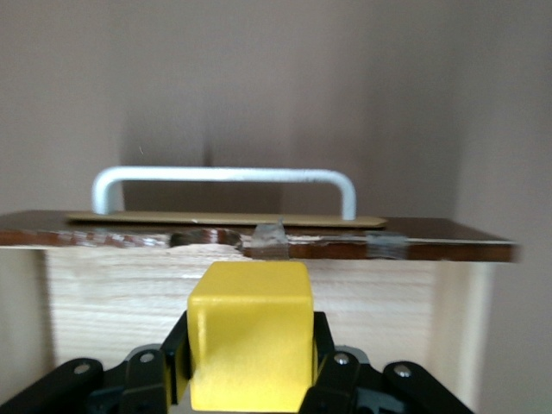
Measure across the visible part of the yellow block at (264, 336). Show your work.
Real span ≈ 5.0 cm
Edge pixels: (188, 336), (313, 336)
Span in pixels = 313 - 188 = 125 px
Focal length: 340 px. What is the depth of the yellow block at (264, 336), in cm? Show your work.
Distance = focal length * real span / span in pixels = 340 * 5.0 / 125 = 13.6 cm
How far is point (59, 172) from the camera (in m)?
0.37
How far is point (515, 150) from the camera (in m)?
0.34
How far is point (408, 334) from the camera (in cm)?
26.1
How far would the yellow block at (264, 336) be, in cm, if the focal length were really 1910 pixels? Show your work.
Distance = focal length * real span / span in pixels = 1910 * 5.0 / 125 = 76.4 cm
